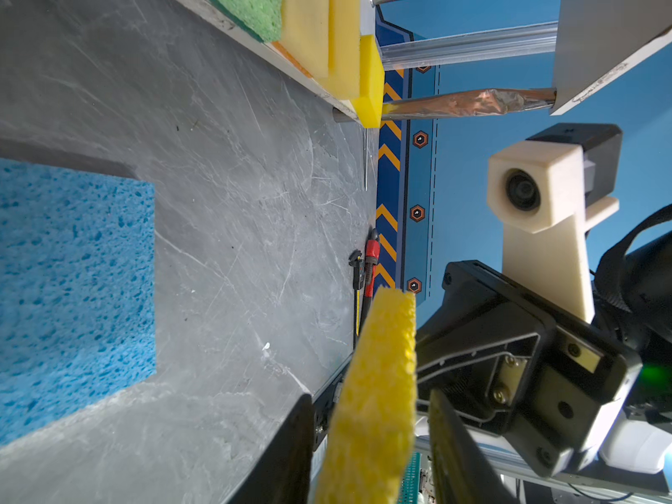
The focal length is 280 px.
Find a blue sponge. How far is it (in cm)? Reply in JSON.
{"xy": [67, 319], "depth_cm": 14.6}
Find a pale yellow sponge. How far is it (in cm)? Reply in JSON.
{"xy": [369, 448], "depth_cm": 6.2}
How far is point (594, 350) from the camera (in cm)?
12.6
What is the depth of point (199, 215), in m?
0.24
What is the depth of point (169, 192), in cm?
21.1
